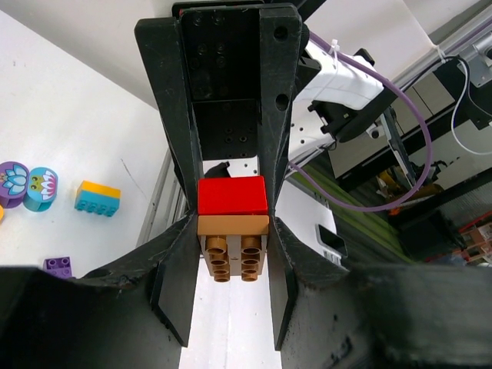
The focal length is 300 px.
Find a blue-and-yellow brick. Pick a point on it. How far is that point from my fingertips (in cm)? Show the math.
Where the fingertips would meet: at (233, 221), depth ≈ 14.9 cm
Blue-and-yellow brick: at (98, 199), depth ≈ 50.2 cm
Ahead = object depth - fingertip depth = 50.2 - 14.9 = 35.3 cm
Right of the fingertips ≈ -24.1 cm
Down from the fingertips ≈ 0.4 cm
Straight-line distance = √(ahead² + right² + down²) = √(35.3² + (-24.1)² + 0.4²) = 42.7 cm
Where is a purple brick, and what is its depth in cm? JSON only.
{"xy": [58, 267], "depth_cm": 42.2}
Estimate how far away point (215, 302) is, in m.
0.582
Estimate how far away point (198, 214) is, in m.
0.138
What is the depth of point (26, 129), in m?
0.517
